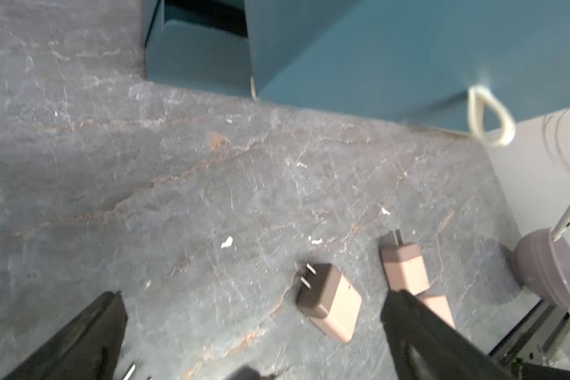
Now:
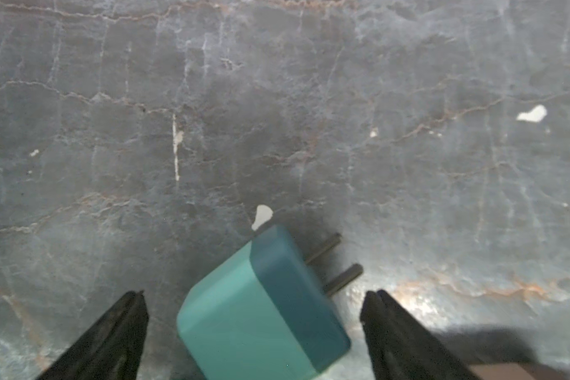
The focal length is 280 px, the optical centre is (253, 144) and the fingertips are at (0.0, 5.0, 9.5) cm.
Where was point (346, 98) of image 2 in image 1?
[127, 268]
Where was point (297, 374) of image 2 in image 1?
out of view
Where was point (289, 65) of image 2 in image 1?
[83, 259]
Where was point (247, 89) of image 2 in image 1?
[52, 286]
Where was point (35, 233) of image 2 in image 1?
out of view
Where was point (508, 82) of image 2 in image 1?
[212, 230]
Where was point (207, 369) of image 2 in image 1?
out of view
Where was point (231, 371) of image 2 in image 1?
out of view
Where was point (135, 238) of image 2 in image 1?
out of view
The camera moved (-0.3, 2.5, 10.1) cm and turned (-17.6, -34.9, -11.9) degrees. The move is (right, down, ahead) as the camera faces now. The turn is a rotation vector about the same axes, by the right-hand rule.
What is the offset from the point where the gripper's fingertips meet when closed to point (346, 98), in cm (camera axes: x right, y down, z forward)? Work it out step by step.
In image 1: (127, 268)
Lens distortion: small, but non-square pixels can throw off triangulation
Depth ≈ 11.5 cm
Right of the camera ≈ 3.8 cm
Down from the camera ≈ -1.7 cm
Offset = (right, down, depth) - fingertips = (3.8, -1.7, 11.5) - (0.0, 5.0, 9.5) = (3.8, -6.7, 2.0) cm
Between the fingers? no
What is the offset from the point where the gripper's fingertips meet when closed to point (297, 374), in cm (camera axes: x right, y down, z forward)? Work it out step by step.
In image 1: out of view, so can't triangulate
Depth ≈ 9.2 cm
Right of the camera ≈ 1.5 cm
Down from the camera ≈ 7.1 cm
Offset = (right, down, depth) - fingertips = (1.5, 7.1, 9.2) - (0.0, 5.0, 9.5) = (1.5, 2.1, -0.3) cm
Between the fingers? maybe
